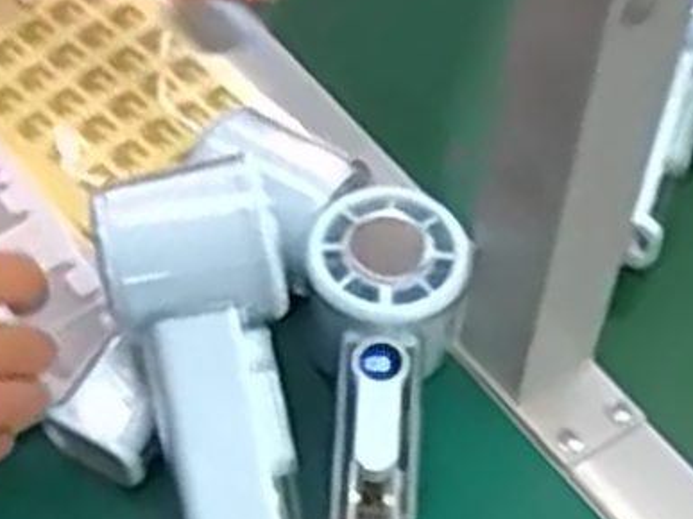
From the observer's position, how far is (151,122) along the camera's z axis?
60.5 centimetres

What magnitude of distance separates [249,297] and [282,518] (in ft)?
0.242

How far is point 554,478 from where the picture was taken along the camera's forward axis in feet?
1.675

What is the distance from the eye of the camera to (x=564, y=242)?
1.532ft

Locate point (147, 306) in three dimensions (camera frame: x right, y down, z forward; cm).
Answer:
(-6.6, 1.6, 46.8)

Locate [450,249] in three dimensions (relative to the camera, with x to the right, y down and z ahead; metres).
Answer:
(0.037, -0.003, 0.508)

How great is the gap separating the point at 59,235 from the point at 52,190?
0.028 meters

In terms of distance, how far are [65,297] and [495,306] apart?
169 millimetres

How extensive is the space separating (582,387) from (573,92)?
15.1 cm

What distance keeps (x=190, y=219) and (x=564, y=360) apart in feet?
0.513

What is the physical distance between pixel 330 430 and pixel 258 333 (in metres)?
0.040

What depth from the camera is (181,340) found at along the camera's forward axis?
0.466m

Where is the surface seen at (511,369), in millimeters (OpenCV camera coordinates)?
(60, 40, 517)

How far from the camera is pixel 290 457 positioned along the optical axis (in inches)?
18.22

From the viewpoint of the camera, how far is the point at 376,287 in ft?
1.610

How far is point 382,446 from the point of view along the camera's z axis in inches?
18.44

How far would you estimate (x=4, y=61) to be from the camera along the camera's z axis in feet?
2.089

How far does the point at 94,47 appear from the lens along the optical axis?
2.092 ft
